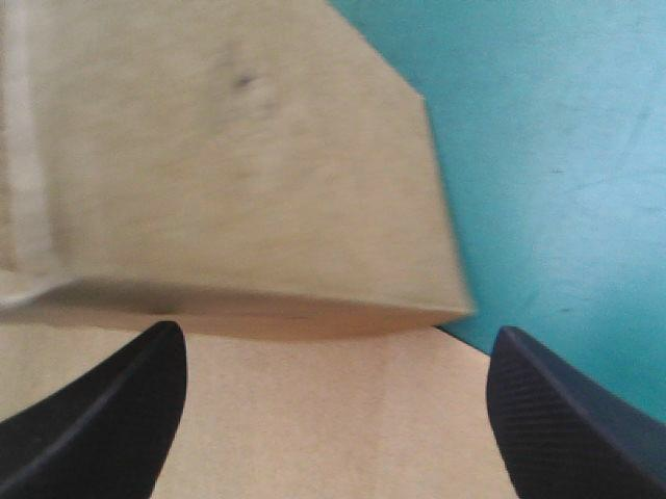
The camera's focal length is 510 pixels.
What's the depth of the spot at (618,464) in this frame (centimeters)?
roughly 7.1 centimeters
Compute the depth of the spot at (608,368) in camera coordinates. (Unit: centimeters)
roughly 19.4 centimeters
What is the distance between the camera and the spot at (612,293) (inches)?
roughly 7.7 inches
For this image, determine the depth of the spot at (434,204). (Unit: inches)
roughly 8.5 inches
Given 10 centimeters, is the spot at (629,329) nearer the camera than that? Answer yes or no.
no
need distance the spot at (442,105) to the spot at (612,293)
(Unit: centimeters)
roughly 10.6 centimeters
